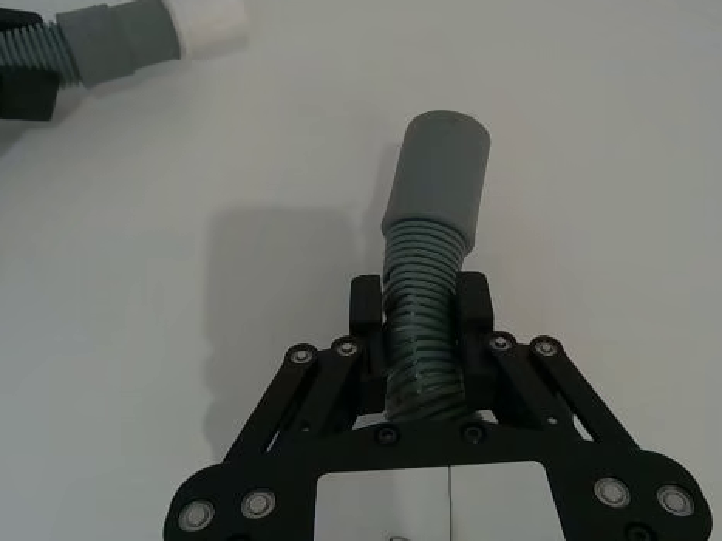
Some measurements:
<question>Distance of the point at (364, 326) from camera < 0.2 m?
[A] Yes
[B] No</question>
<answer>A</answer>
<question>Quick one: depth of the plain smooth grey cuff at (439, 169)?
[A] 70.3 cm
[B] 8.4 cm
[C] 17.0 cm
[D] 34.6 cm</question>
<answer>C</answer>
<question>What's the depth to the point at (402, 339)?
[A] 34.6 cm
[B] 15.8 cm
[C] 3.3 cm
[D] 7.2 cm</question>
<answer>B</answer>
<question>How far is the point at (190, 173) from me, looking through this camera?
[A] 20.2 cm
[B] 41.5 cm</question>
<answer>A</answer>
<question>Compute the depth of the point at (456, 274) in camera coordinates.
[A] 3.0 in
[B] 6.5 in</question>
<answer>B</answer>
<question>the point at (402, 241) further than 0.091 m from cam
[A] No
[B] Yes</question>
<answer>B</answer>
